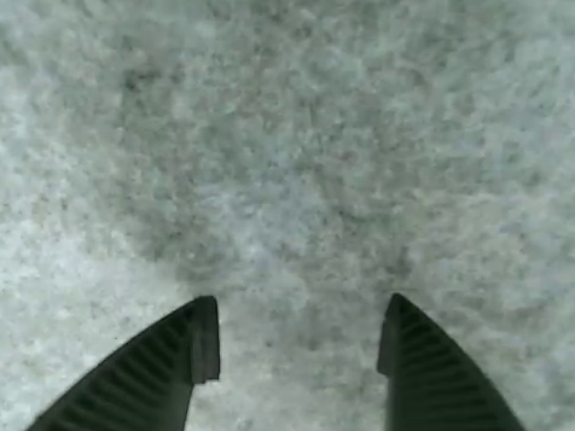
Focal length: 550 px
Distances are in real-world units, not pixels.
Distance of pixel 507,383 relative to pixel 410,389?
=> 0.096m.
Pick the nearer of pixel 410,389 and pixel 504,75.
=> Pixel 410,389.
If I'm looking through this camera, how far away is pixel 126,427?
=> 0.087m.
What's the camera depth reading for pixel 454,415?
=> 0.091m.
